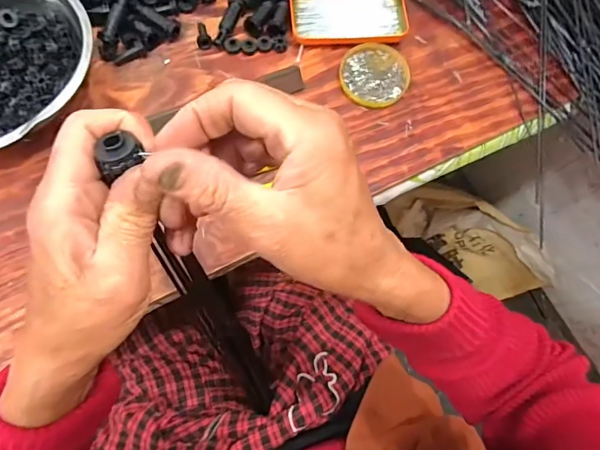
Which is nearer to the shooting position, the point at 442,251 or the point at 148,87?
the point at 148,87

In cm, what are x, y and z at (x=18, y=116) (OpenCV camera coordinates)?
(-30.6, -11.8, 46.2)

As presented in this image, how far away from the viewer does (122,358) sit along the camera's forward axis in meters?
0.60

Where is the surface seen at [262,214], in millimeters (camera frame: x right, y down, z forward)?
(-16, -5, 185)

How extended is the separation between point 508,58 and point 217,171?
0.51 metres

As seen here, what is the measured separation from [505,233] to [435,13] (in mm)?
726

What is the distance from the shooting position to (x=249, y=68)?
528 millimetres

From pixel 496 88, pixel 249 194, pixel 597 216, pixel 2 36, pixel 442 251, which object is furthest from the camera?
pixel 442 251

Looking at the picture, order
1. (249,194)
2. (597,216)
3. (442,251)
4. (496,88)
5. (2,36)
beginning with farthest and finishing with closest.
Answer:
(442,251), (597,216), (496,88), (2,36), (249,194)

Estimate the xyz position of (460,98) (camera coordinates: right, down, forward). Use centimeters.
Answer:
(20.1, -15.8, 53.6)

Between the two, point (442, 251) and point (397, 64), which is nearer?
point (397, 64)

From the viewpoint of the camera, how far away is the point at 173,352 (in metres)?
0.59

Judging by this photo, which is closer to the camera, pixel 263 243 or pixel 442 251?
pixel 263 243

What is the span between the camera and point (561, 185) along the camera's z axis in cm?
102.0

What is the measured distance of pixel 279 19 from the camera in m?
0.52

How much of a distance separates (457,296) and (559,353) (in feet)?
0.40

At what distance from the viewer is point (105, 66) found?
0.51 metres

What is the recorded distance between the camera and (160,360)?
0.58m

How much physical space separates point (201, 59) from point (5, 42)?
204 millimetres

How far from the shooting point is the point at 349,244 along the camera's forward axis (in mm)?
195

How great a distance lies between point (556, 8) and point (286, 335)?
1.807 feet

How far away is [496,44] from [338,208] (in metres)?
0.48

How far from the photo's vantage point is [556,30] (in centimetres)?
54.0
